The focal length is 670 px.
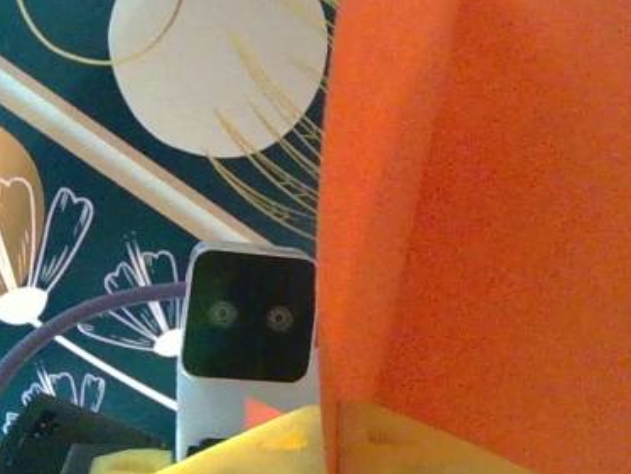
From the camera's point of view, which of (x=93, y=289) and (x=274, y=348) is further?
(x=93, y=289)

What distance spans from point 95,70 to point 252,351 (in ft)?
1.914

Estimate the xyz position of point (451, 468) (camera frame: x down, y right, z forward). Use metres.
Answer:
(0.025, 0.015, 0.073)

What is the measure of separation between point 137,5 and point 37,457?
58.1cm

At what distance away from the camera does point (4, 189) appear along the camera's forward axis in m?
0.703

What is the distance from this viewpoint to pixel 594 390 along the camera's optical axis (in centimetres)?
15.9

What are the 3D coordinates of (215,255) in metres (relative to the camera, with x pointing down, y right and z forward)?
(0.006, -0.032, 0.216)

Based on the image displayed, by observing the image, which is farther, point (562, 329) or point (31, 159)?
point (31, 159)

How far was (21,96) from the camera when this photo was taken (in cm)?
69.8

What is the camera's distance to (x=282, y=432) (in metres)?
0.083

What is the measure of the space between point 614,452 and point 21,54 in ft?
2.304

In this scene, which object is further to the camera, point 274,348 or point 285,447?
point 274,348

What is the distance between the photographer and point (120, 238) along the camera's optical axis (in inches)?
29.07

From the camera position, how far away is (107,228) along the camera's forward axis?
2.408 feet

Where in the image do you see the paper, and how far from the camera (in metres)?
[591,203], 0.168 metres

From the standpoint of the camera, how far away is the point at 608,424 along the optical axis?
157 millimetres

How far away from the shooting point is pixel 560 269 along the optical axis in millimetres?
165

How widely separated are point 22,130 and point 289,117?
0.959 ft
